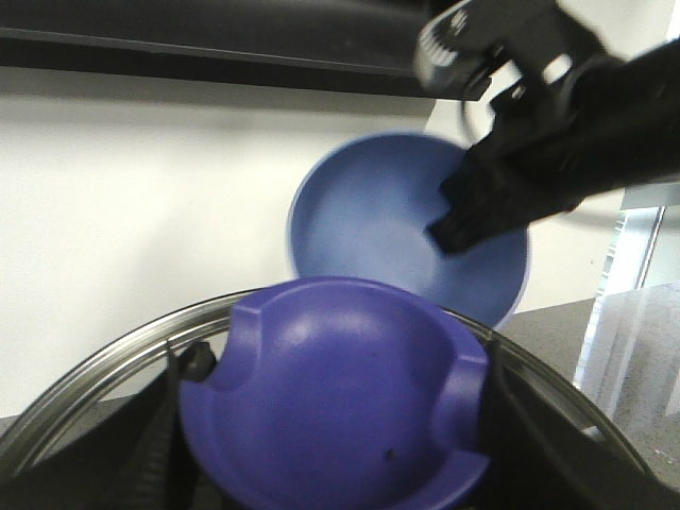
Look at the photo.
**When you look at this picture and think about how far things are from the camera, which would you say is nearer, point [664, 65] or point [489, 284]?
a. point [489, 284]
b. point [664, 65]**
b.

**I'd like the distance from the camera to point [473, 72].
a. 1329 millimeters
b. 280 millimeters
c. 610 millimeters**
b.

**Looking at this photo, what's the depth of point [528, 374]?
a. 98 millimeters
b. 245 millimeters
c. 155 millimeters**
a.

**farther from camera: point [477, 235] or point [243, 187]?
a. point [243, 187]
b. point [477, 235]**
a.

**Work out how far point [185, 412] is from the camera's viewpoint.
a. 139 millimeters
b. 90 millimeters**
b.

